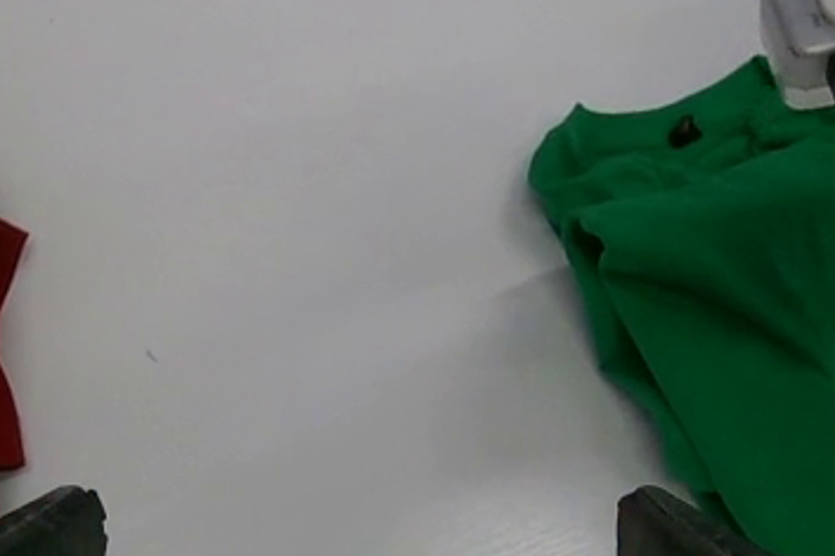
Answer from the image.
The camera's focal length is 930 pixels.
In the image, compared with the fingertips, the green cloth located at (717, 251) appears higher.
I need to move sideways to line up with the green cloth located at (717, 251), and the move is 14.2 cm to the right.
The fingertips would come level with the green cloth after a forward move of 21.2 cm.
